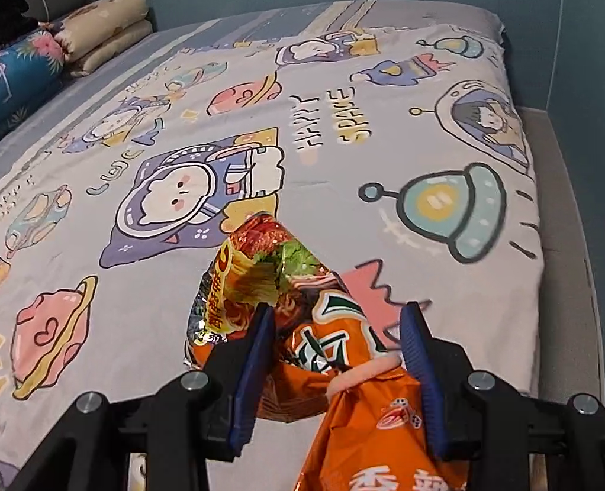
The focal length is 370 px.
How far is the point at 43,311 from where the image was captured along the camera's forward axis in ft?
1.268

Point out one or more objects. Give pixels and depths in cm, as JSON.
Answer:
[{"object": "crumpled orange snack wrapper", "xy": [340, 402], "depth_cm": 8.9}]

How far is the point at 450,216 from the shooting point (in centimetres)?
36.5

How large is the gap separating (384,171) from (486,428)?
401 millimetres

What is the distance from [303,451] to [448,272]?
0.665 ft

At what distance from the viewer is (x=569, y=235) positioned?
2.815 feet

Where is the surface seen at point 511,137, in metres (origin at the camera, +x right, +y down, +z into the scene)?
(0.315, -0.162, 0.470)

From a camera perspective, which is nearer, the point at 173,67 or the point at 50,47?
the point at 173,67

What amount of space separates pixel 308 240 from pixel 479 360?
21.0cm

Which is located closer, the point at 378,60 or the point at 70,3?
the point at 378,60

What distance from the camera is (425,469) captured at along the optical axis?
6.6cm

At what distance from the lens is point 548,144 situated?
1153mm

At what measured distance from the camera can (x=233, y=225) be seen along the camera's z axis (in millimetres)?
427

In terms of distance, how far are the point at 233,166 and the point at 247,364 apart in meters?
0.456

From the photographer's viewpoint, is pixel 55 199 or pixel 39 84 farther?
pixel 39 84

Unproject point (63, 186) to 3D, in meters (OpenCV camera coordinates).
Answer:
(-0.486, -0.108, 0.611)

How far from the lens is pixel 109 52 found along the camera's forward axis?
144.0 cm

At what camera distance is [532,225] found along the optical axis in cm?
34.9
